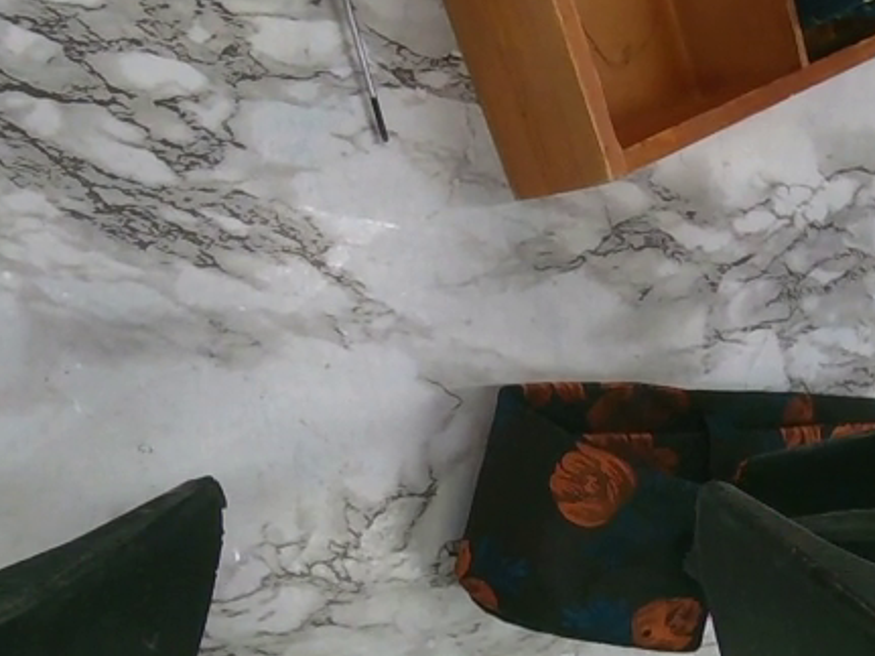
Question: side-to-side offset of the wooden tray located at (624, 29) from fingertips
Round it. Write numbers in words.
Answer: Five centimetres to the right

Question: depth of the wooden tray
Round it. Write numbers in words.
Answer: Twenty-seven centimetres

